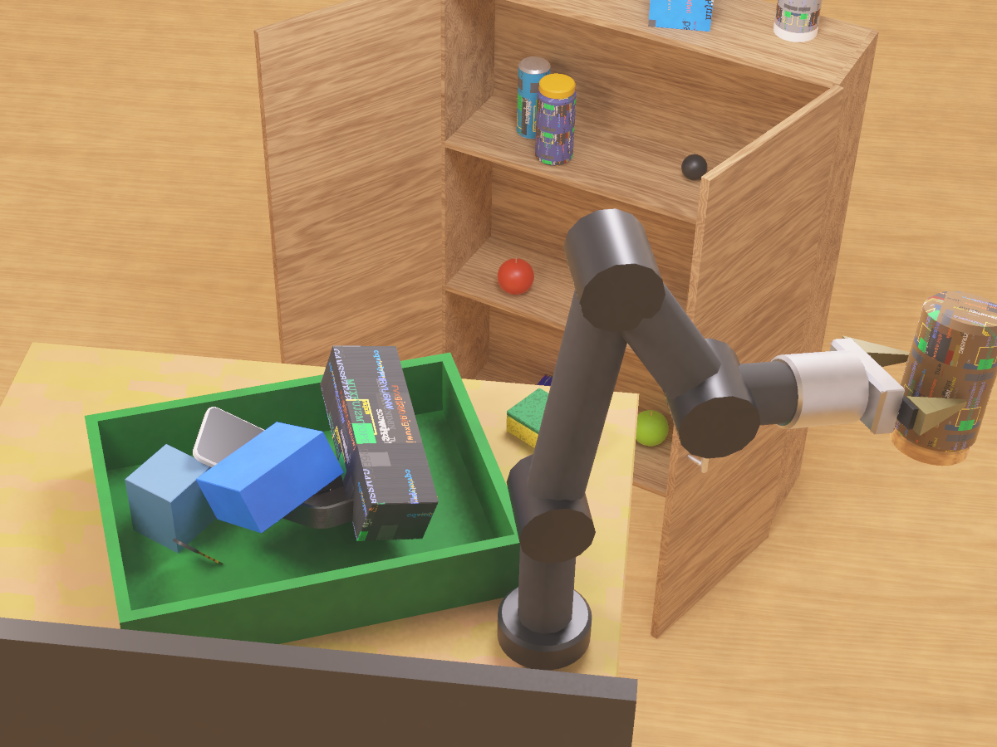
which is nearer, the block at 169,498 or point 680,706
block at 169,498
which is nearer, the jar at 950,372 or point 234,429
jar at 950,372
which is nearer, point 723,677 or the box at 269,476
box at 269,476
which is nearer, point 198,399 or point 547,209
point 198,399
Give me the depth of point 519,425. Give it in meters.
1.92
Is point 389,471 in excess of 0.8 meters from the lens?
Yes.
